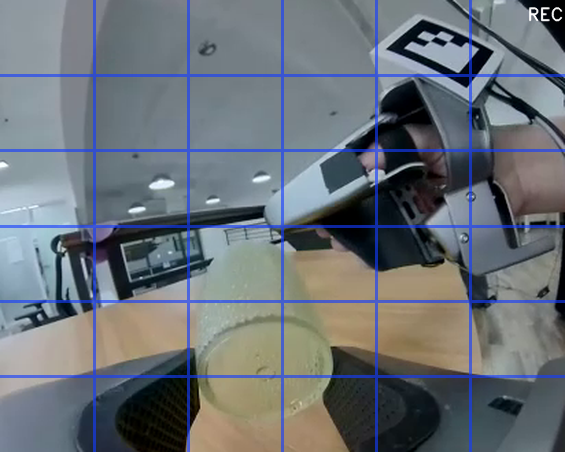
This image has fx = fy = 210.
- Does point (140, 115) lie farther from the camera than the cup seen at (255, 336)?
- Yes.
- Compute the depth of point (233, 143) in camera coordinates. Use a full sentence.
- The depth of point (233, 143) is 4.66 meters.
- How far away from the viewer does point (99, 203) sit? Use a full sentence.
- The distance between the lens and point (99, 203) is 4.40 meters.
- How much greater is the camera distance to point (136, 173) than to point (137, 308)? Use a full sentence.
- From the viewpoint, point (136, 173) is farther than point (137, 308) by approximately 3.86 meters.
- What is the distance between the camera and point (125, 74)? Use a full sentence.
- Point (125, 74) appears at a camera distance of 2.01 meters.
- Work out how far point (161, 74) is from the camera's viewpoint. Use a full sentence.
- The z-distance from the camera to point (161, 74) is 2.30 meters.
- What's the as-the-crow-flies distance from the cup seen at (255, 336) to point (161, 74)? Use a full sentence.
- The segment joining the cup seen at (255, 336) and point (161, 74) has a length of 3.53 meters.
